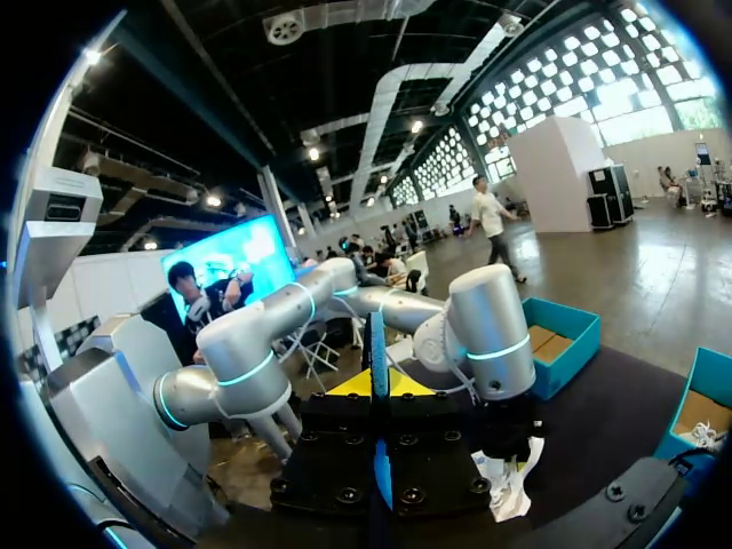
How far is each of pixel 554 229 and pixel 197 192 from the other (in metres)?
9.043

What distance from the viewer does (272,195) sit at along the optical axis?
5.975 metres

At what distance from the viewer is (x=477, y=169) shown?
703.1cm

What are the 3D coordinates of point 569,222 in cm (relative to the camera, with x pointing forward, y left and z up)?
(419.2, -428.9, 135.0)

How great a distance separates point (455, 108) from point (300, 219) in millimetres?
6667

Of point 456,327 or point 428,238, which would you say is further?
point 428,238

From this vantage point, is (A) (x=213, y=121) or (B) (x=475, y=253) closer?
(A) (x=213, y=121)

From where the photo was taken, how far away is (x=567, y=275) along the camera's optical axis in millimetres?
2653

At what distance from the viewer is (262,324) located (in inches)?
14.84

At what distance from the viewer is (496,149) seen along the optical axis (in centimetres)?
617.3

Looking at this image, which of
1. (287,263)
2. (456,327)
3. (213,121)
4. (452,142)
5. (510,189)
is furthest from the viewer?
(452,142)

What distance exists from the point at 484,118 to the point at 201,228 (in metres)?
9.067

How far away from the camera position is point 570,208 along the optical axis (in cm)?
400.8

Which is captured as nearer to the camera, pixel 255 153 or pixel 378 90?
pixel 378 90

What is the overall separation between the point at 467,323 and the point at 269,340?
329 mm

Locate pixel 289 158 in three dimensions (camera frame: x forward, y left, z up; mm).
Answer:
(5964, 2669, 3554)

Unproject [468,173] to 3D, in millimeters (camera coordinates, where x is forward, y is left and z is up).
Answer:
(7271, -2937, 3683)

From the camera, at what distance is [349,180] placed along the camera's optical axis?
778.6 cm

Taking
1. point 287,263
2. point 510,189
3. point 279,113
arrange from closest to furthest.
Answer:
point 287,263, point 279,113, point 510,189

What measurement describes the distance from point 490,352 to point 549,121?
19.090 ft

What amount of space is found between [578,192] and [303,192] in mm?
7879

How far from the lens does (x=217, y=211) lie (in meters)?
5.436

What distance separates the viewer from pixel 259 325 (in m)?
0.370
